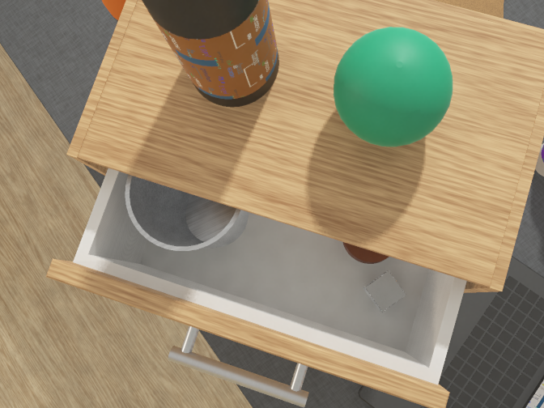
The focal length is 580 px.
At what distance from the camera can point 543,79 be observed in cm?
34.7

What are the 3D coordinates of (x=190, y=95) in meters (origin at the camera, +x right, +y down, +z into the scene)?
(-0.051, -0.069, 0.366)

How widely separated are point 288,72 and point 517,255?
2.270 feet

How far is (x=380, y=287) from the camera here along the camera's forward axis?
0.456 metres

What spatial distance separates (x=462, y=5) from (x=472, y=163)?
0.645 metres

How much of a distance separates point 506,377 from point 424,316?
21.17 inches

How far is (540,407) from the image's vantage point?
827mm

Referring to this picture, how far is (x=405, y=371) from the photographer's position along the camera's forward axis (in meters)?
0.361

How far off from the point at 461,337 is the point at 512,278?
123mm

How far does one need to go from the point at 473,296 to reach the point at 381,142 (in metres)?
0.664

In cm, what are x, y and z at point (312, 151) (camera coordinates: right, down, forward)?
(2.5, -3.2, 35.3)

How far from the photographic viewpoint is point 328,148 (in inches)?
13.88

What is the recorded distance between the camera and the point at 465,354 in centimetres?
88.5

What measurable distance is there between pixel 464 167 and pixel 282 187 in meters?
0.110

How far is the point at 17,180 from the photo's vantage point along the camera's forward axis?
6.541ft

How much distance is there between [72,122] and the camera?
1.020 meters

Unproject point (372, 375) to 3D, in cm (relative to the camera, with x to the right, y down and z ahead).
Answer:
(5.9, 10.1, 33.8)

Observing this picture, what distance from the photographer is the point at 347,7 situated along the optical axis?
1.201ft
